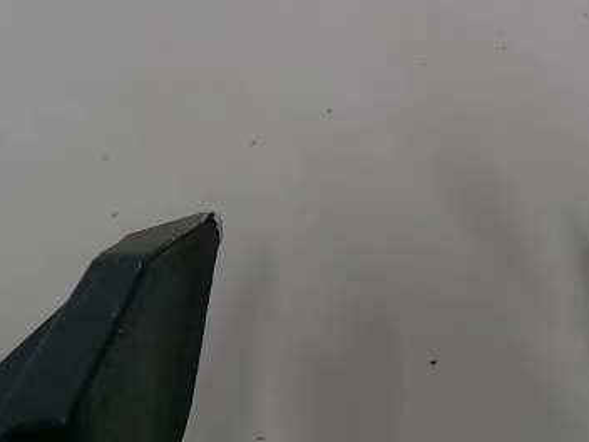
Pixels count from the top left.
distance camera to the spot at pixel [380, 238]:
137mm.
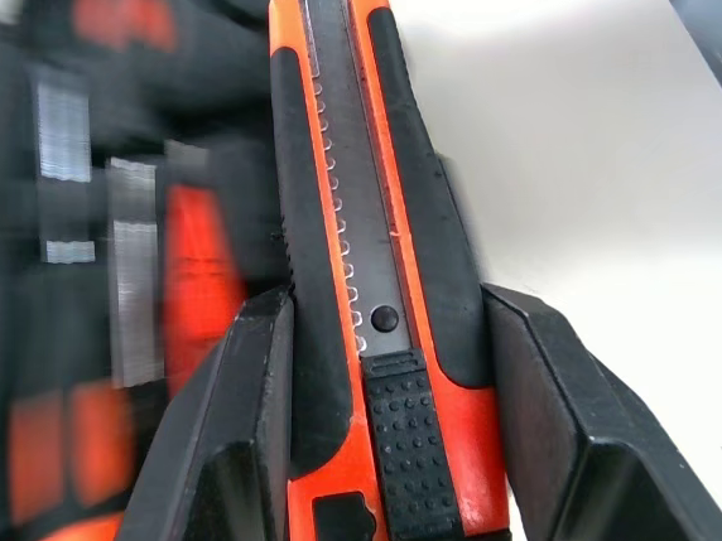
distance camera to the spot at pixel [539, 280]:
168mm.
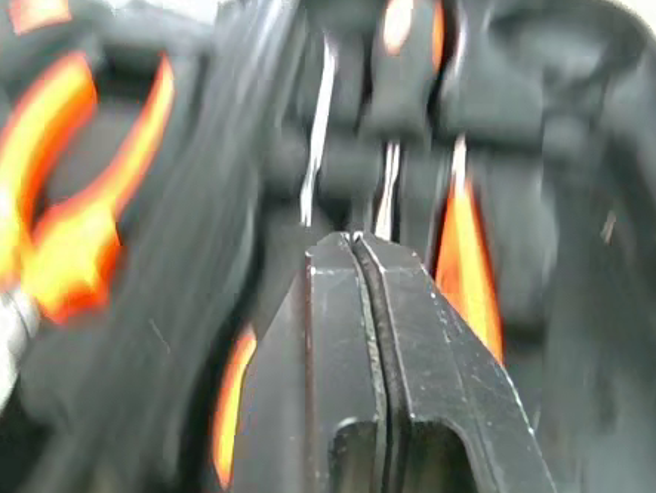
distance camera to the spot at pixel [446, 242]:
162mm.
